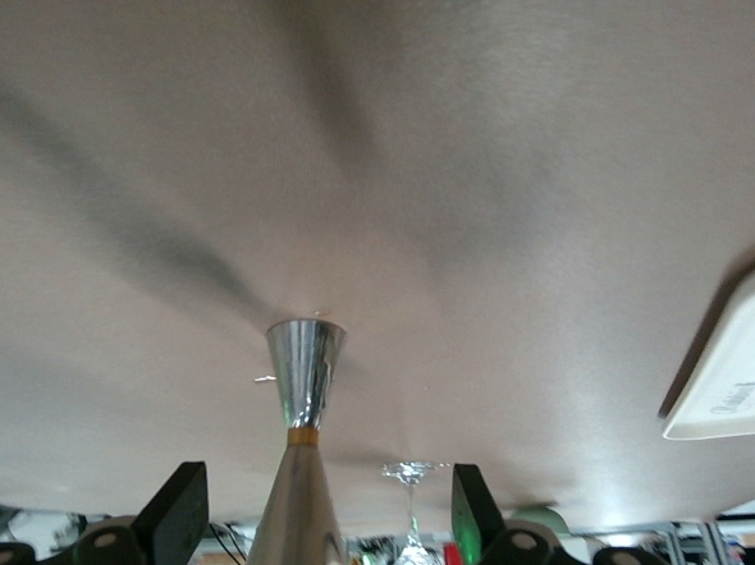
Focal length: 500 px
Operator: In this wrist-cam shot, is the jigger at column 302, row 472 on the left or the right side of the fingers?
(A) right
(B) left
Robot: (B) left
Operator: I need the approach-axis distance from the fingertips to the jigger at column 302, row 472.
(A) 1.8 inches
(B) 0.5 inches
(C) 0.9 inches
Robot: (A) 1.8 inches
